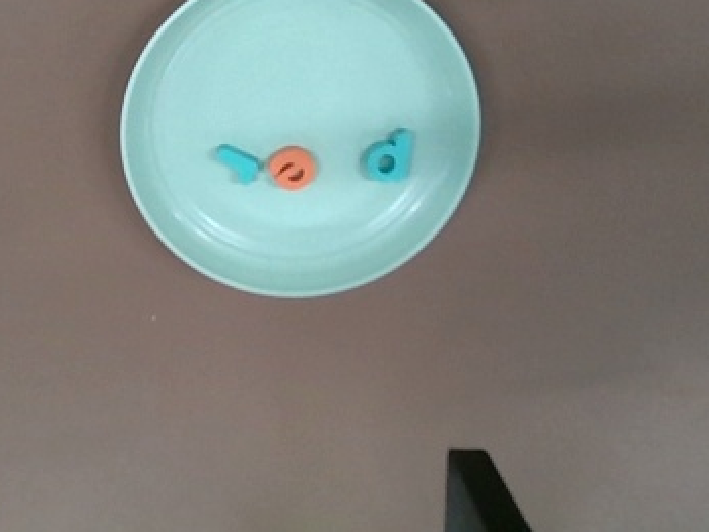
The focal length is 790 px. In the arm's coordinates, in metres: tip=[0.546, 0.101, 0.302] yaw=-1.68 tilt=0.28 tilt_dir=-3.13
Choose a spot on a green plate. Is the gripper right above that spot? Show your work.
Green plate: pixel (317, 55)
Where the gripper would land: (230, 79)
Gap right in the image ~ 0.049 m
Gap up in the image ~ 0.012 m
Image right, in the arm's axes = (cos(yaw), sin(yaw)) = (cos(-1.68), sin(-1.68)) = (-0.109, -0.994)
Image up, in the arm's axes = (-sin(yaw), cos(yaw)) = (0.994, -0.109)
Move = gap right * image right + gap up * image up = 0.049 * (-0.109, -0.994) + 0.012 * (0.994, -0.109) = (0.007, -0.050) m
Target = tip + move = (0.546, 0.101) + (0.007, -0.050) = (0.553, 0.051) m
Distance to move = sqrt(0.007**2 + (-0.050)**2) = 0.050 m
Lined up (within 0.02 m)? 0.050 >= 0.02, so no
